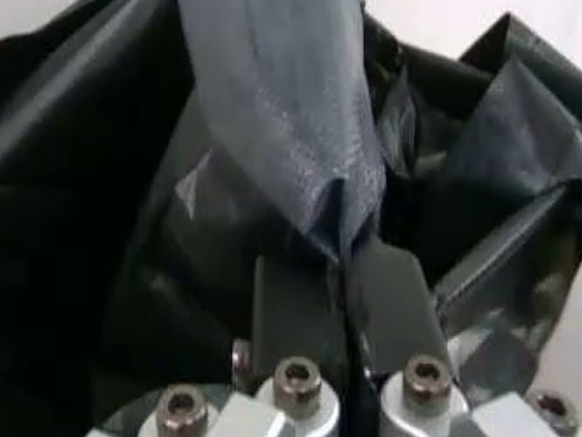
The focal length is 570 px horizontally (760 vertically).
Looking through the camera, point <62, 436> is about 29.5 cm away.
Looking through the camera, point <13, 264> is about 26.7 cm away.
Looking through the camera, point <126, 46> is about 28.4 cm away.
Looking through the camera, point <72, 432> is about 29.9 cm away.
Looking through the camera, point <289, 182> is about 10.7 cm away.
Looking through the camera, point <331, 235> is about 10.9 cm away.
